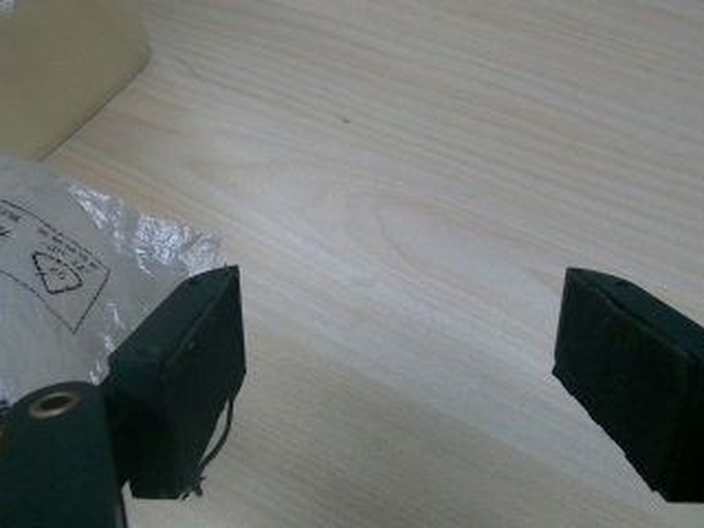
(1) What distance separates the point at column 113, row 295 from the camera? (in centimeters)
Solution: The estimated depth of the point at column 113, row 295 from the camera is 14.4 cm.
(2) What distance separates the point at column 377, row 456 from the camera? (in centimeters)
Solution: The estimated depth of the point at column 377, row 456 from the camera is 15.9 cm.
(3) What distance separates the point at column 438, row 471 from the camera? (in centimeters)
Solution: The estimated depth of the point at column 438, row 471 from the camera is 15.7 cm.
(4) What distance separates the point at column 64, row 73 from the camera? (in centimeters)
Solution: The estimated depth of the point at column 64, row 73 from the camera is 20.9 cm.
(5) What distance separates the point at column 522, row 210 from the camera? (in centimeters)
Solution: The estimated depth of the point at column 522, row 210 from the camera is 21.1 cm.
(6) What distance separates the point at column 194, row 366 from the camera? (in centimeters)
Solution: The estimated depth of the point at column 194, row 366 from the camera is 7.5 cm.
